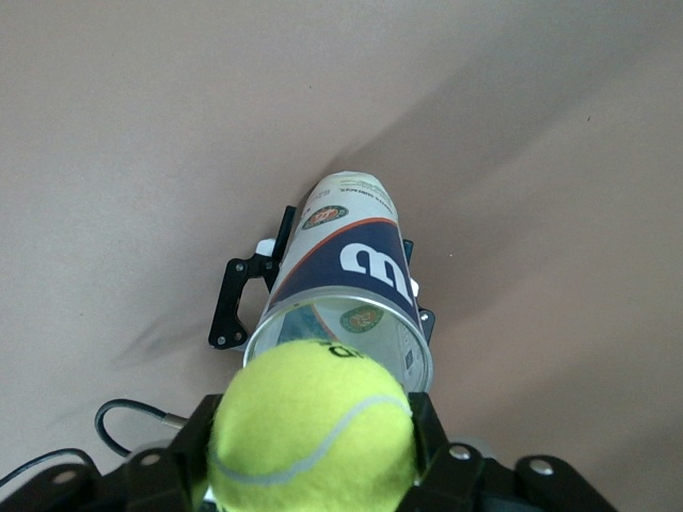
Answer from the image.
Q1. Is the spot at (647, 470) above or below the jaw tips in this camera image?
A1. below

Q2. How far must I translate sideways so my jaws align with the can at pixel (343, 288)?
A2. right by 1.1 cm

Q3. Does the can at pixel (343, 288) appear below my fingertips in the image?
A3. no

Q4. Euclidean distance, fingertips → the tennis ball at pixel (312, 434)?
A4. 5.7 cm

